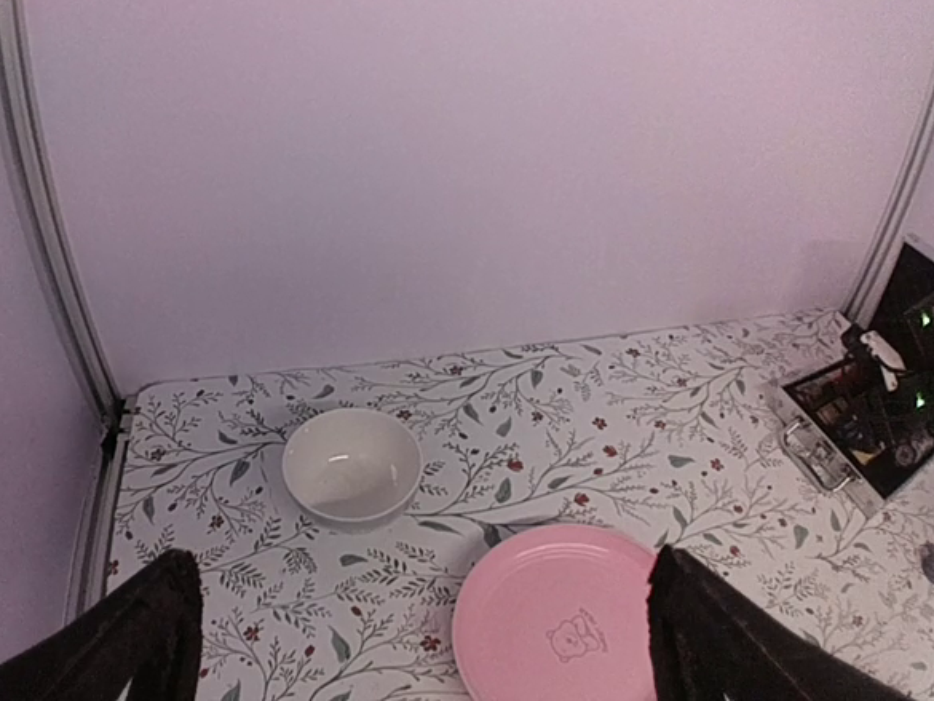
**Question:** What direction, left or right, puts the gripper in line with the white bowl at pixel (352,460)?
**Answer:** left

**Question:** gripper pushed 69 cm where it points... still short of the white bowl?
**Answer:** no

